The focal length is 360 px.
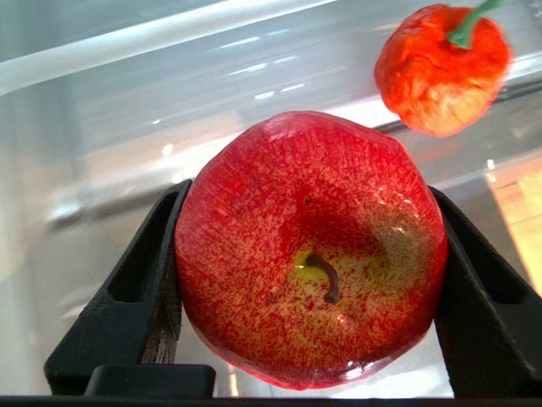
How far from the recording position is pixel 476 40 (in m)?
0.20

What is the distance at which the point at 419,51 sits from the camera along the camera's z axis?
0.675 feet

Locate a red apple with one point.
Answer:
(308,249)

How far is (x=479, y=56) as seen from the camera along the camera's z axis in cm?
20.4

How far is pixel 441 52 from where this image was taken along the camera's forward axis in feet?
0.67

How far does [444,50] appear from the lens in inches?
8.07

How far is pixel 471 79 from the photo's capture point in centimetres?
20.3
